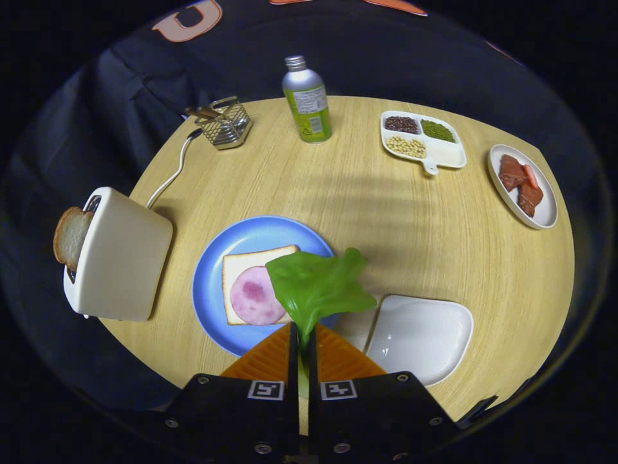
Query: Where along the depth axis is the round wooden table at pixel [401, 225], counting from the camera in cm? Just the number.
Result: 27.3
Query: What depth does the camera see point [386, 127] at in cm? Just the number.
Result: 34.1
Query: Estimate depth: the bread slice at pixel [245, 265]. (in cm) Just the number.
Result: 25.4
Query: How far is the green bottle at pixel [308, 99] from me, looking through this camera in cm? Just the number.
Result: 25.9
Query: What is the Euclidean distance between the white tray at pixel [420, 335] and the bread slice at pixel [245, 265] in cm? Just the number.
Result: 24.3
